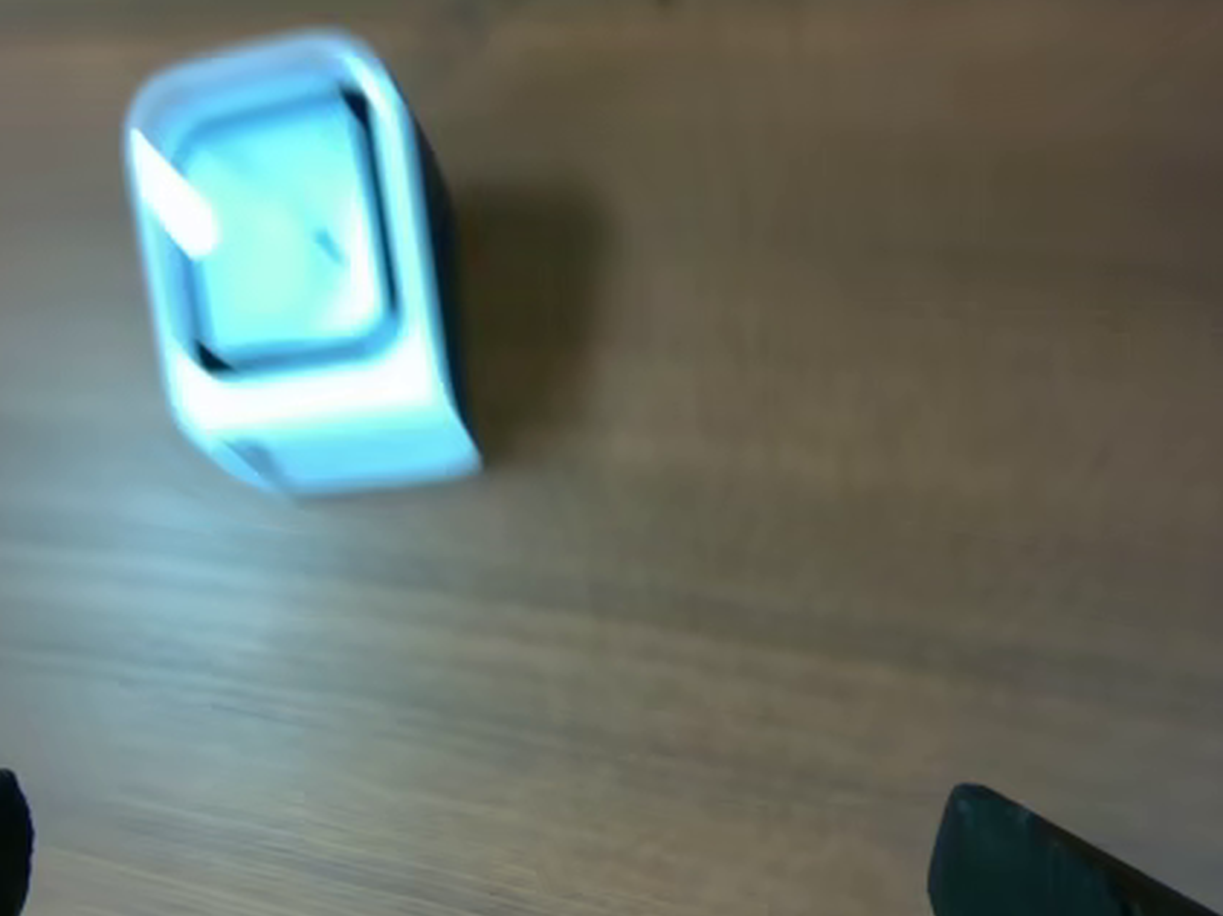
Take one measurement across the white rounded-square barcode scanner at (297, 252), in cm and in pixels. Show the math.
Physical span ≈ 14.6 cm
Edges: (262, 42), (337, 491)
Span in pixels = √((337 − 262)² + (491 − 42)²) = 455 px
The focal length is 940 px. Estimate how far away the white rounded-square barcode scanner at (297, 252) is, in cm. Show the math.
Depth = focal length × physical span ÷ span in pixels = 940 × 14.6 ÷ 455 = 30.2 cm
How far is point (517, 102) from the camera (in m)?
0.355
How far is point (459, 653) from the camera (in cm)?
31.8
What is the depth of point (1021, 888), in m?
0.080
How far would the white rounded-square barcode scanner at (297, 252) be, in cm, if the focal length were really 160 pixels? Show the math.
Depth = focal length × physical span ÷ span in pixels = 160 × 14.6 ÷ 455 = 5.1 cm
